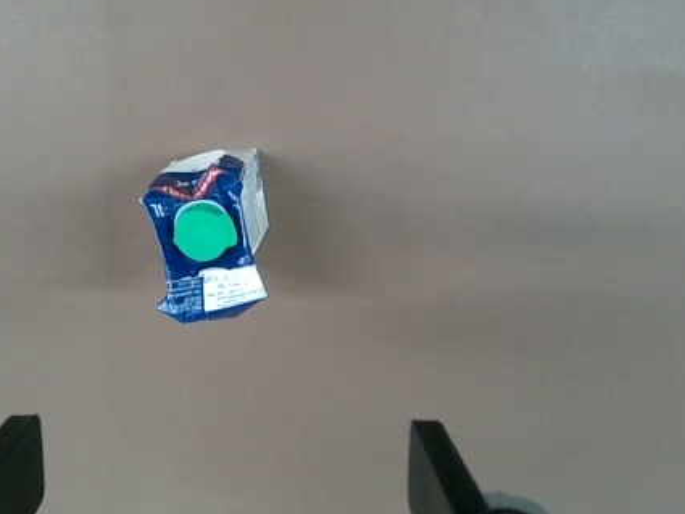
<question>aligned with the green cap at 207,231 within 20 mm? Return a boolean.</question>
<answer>False</answer>
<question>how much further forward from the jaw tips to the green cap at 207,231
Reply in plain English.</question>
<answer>About 182 mm along the axis.</answer>
